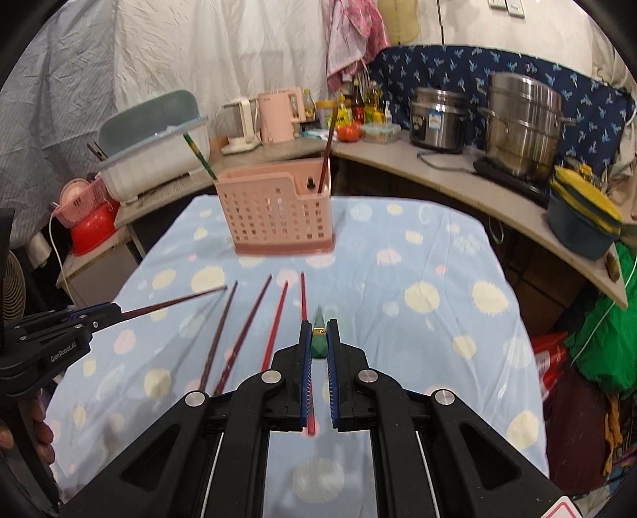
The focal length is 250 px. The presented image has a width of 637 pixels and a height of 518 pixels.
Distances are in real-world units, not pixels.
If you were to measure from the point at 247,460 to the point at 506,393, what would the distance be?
29.0 cm

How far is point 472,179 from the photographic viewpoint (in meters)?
0.61

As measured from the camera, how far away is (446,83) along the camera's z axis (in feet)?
2.70

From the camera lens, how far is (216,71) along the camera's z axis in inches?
28.47

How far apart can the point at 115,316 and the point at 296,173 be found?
13.38 inches

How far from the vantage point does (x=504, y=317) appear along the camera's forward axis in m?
0.27

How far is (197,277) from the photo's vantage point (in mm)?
401

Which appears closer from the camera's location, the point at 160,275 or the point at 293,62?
the point at 160,275

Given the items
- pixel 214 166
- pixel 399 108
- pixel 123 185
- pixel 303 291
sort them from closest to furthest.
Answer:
pixel 303 291 < pixel 123 185 < pixel 214 166 < pixel 399 108

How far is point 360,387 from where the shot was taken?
0.07m

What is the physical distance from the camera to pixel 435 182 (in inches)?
23.21

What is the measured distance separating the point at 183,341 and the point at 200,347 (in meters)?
0.03

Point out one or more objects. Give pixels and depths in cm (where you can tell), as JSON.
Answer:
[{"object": "green chopstick", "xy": [319, 338], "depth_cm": 12.1}, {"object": "dark red chopstick", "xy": [171, 302]}, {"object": "holder", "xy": [279, 211], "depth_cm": 37.9}, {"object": "tablecloth", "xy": [418, 318], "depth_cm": 29.7}]

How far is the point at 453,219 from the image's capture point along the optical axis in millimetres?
450

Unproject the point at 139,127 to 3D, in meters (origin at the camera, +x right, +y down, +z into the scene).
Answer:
(-0.670, -0.521, 0.618)

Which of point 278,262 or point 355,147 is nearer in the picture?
point 278,262

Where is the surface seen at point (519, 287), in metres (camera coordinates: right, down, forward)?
(0.627, 0.059, 0.590)

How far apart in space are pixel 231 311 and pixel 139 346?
0.540 ft
